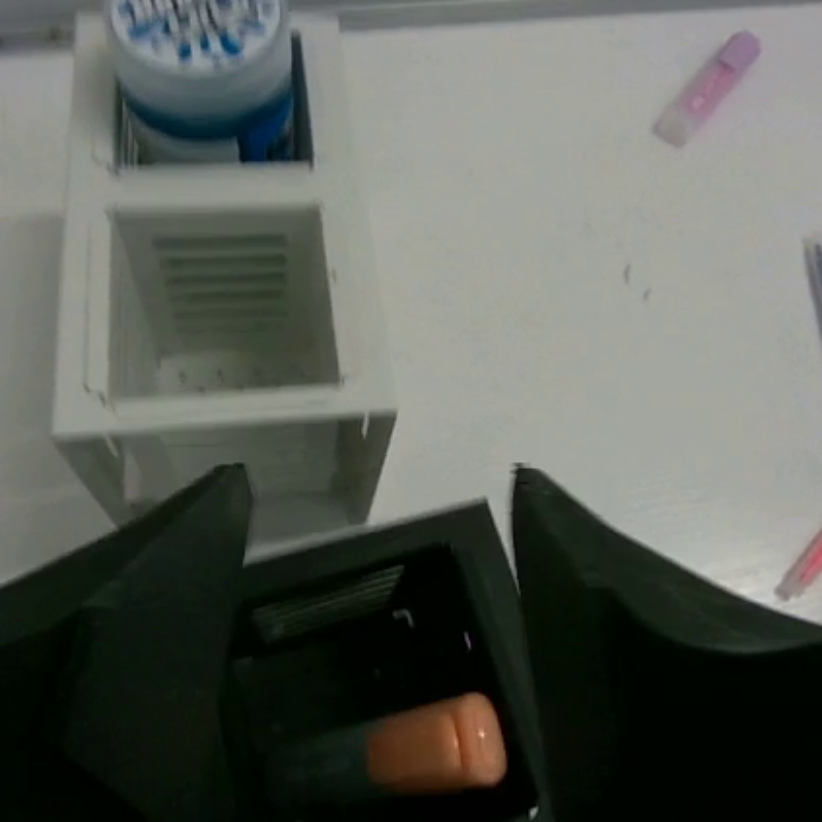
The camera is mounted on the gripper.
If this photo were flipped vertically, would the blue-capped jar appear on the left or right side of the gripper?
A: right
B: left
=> B
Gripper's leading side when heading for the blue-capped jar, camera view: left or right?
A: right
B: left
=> B
